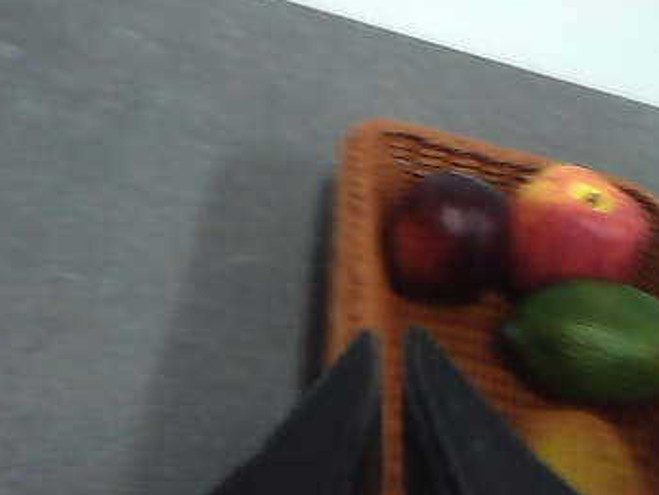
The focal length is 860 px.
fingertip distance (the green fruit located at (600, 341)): 275 mm
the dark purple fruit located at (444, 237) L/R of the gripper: right
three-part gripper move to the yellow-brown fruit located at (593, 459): right 71 mm / down 143 mm / forward 147 mm
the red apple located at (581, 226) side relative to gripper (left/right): right
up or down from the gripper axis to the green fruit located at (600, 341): down
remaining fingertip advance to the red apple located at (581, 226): 273 mm
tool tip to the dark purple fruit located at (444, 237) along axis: 260 mm
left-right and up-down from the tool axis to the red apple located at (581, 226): right 90 mm / down 112 mm
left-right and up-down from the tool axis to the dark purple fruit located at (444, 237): right 23 mm / down 111 mm
